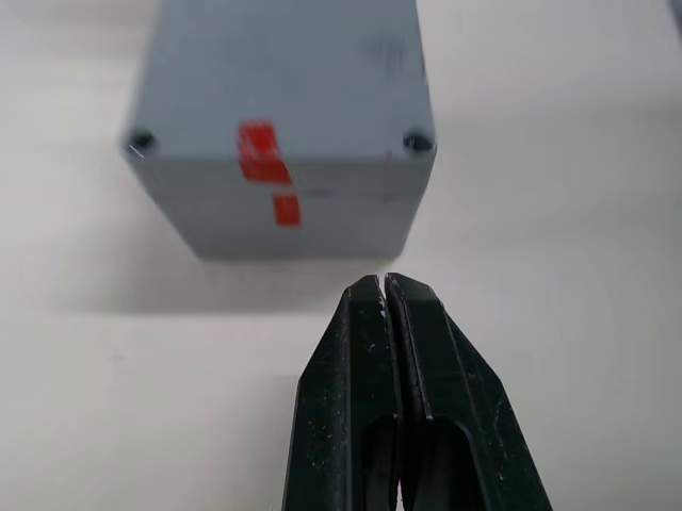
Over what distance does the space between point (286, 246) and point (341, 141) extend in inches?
2.00

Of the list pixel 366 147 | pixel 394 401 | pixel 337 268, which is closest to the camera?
pixel 394 401

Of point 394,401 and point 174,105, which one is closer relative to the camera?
point 394,401

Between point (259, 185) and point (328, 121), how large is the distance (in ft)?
0.08

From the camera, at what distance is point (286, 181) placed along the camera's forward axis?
0.354 ft

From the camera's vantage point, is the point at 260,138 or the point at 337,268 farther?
the point at 337,268

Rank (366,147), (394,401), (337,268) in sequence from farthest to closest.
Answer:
1. (337,268)
2. (366,147)
3. (394,401)

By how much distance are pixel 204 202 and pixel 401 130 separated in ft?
0.19

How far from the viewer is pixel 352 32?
0.390ft

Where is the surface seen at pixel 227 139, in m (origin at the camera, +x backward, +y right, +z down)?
(-0.102, -0.028, -0.028)

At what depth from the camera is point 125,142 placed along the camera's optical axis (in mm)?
102

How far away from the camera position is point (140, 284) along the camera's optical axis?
14.6 centimetres

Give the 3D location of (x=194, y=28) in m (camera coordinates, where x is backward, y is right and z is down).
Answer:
(-0.120, -0.043, -0.066)

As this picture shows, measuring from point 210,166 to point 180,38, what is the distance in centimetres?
4.5

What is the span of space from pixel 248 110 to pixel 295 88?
0.54 inches

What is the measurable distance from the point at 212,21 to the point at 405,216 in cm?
8.0

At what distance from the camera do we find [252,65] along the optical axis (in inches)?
4.44

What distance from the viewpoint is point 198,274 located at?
0.486 feet

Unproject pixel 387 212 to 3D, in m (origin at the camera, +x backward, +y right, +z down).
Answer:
(-0.124, 0.013, -0.013)

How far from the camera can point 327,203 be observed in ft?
0.39

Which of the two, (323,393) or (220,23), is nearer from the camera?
(323,393)

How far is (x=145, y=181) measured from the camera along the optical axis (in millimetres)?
108

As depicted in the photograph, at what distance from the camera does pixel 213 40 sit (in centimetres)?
11.7
